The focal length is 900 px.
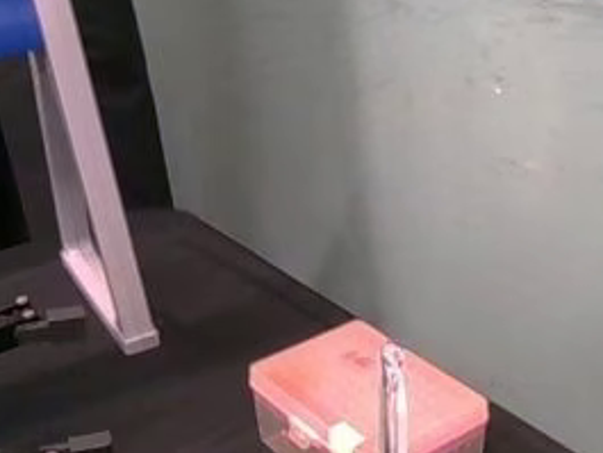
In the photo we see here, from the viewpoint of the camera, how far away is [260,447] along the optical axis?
0.532m

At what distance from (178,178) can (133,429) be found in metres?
1.029

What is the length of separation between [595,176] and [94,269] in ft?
1.415

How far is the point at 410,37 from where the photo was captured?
3.079 feet

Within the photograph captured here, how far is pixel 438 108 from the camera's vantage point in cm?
93.5

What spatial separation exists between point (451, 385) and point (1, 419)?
298 millimetres

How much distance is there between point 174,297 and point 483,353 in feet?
1.386

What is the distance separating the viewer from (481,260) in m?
0.950

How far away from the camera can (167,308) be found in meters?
0.698

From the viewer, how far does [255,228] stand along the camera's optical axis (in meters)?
1.383

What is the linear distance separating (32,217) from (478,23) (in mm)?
524

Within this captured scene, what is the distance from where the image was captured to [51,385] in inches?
24.18

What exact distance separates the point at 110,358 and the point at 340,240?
0.576 meters

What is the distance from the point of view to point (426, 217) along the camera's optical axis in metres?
1.009

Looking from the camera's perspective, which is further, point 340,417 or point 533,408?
point 533,408

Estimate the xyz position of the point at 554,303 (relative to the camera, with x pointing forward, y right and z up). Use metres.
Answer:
(0.874, 0.250, -0.077)

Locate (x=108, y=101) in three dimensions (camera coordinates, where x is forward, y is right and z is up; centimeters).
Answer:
(97.2, -20.0, 12.6)

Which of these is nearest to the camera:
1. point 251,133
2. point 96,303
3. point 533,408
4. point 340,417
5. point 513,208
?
point 340,417

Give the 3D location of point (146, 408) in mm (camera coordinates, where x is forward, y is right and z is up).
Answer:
(581, -101, -119)

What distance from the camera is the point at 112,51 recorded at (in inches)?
37.99

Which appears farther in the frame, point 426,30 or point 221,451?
point 426,30

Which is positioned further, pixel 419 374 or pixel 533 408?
pixel 533 408

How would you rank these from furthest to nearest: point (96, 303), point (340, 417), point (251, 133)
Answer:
point (251, 133), point (96, 303), point (340, 417)
